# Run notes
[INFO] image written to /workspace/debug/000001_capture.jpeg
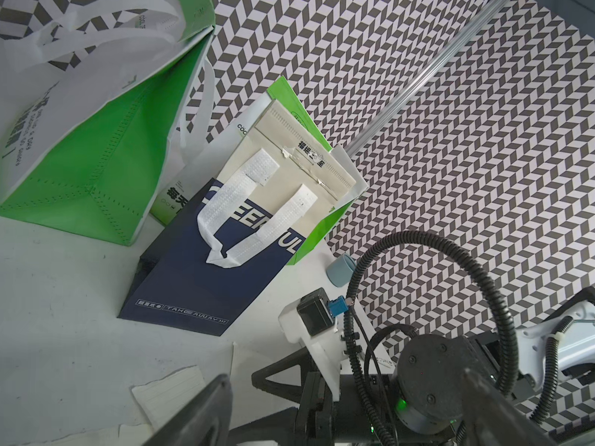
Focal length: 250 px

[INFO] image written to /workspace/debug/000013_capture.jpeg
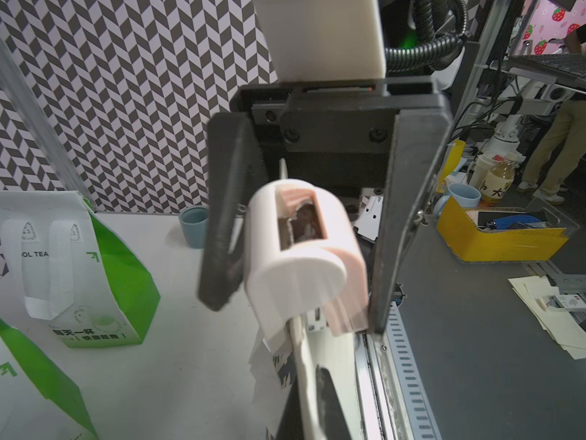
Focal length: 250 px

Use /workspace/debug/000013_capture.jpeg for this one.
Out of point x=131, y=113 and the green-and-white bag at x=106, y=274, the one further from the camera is point x=131, y=113.
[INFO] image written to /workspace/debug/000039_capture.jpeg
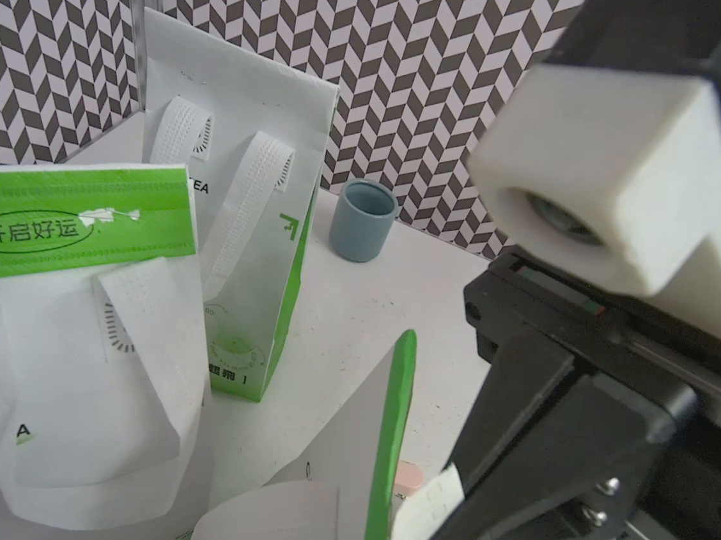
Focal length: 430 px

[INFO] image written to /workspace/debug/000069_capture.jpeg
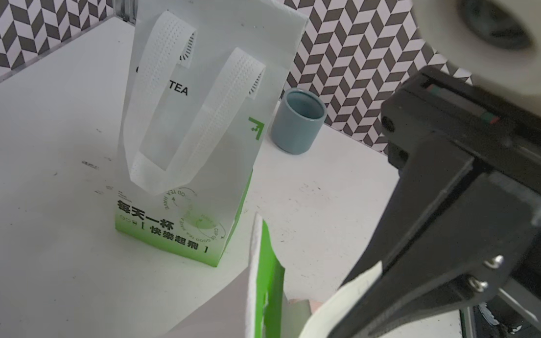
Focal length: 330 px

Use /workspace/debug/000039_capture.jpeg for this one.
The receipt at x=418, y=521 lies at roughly 10.4 centimeters from the camera.
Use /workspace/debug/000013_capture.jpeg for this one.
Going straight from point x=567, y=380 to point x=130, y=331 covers 75.6 centimeters.
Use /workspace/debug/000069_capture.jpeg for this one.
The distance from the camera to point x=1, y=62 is 45.9 centimeters.
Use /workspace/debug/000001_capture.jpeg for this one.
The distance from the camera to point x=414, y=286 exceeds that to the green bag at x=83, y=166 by 44.0 centimeters.
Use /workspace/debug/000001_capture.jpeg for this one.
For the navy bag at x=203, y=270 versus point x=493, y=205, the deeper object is point x=493, y=205.
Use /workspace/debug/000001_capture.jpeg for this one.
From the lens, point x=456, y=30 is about 75.5 centimeters away.
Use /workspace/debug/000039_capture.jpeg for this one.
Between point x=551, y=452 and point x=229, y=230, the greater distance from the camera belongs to point x=229, y=230.
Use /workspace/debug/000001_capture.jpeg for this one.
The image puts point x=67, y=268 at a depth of 30.2 centimeters.
